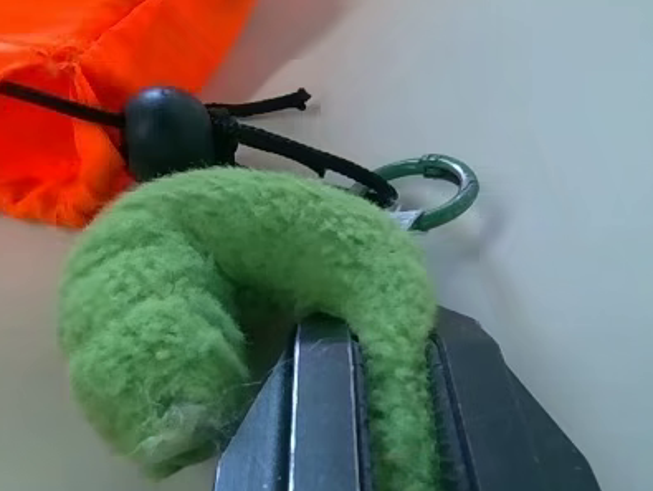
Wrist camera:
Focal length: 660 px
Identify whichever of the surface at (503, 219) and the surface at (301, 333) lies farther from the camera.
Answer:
The surface at (503, 219) lies farther out.
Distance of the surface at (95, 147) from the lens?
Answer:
Somewhere near 0.121 m.
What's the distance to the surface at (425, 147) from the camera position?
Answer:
Roughly 0.140 m.
